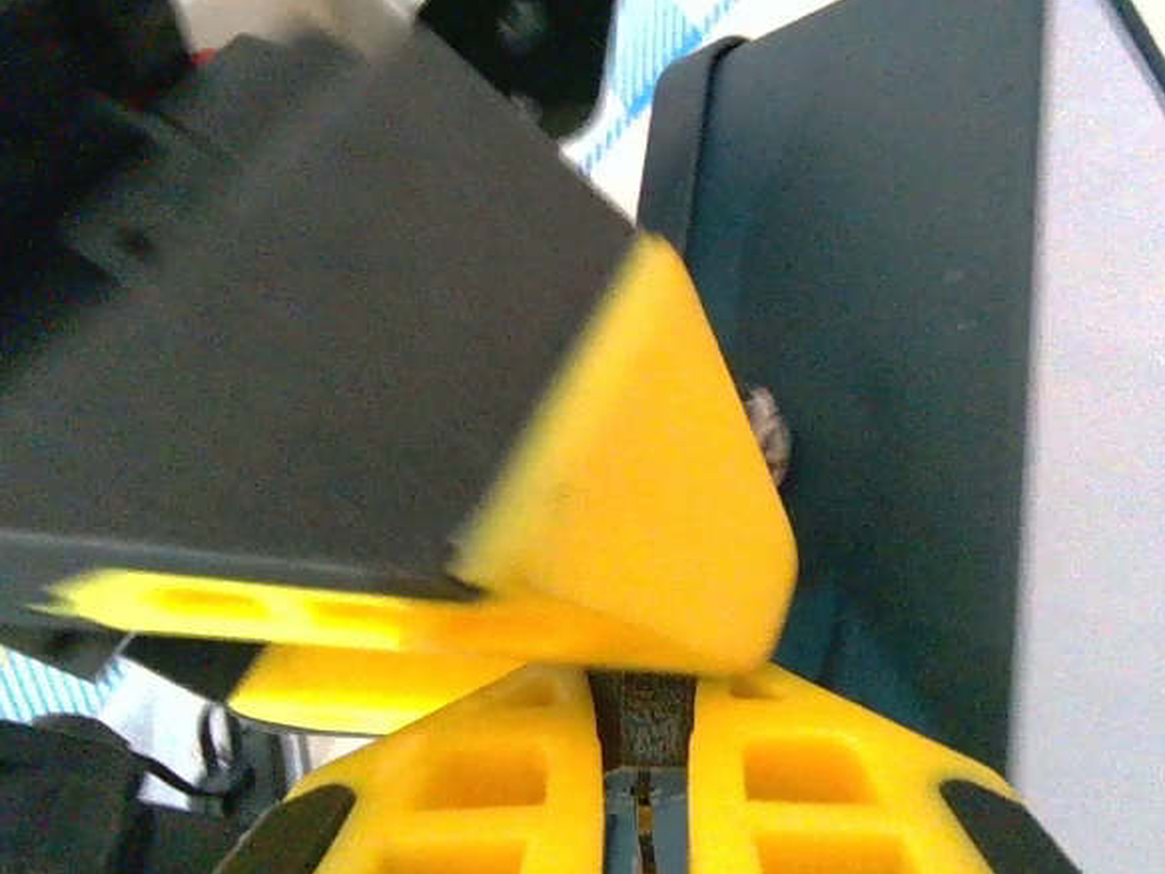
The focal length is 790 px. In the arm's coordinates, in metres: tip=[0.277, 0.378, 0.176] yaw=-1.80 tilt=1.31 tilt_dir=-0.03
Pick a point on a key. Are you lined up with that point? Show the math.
Key: at (643, 711)
Where the gripper would land if lowered straight down: (641, 697)
Offset right in the picture ≈ 0.007 m
Offset up in the picture ≈ -0.007 m
Picture right, in the arm's axes = (cos(yaw), sin(yaw)) = (cos(-1.80), sin(-1.80)) = (-0.227, -0.974)
Picture up, in the arm's axes = (-sin(yaw), cos(yaw)) = (0.974, -0.227)
Move = offset right * picture right + offset up * picture up = 0.007 * (-0.227, -0.974) + (-0.007) * (0.974, -0.227) = (-0.008, -0.005) m
Target = tip + move = (0.277, 0.378) + (-0.008, -0.005) = (0.269, 0.373) m
Length of the move = sqrt((-0.008)^2 + (-0.005)^2) = 0.009 m
Lined up (within 0.02 m)? 0.009 < 0.02, so yes
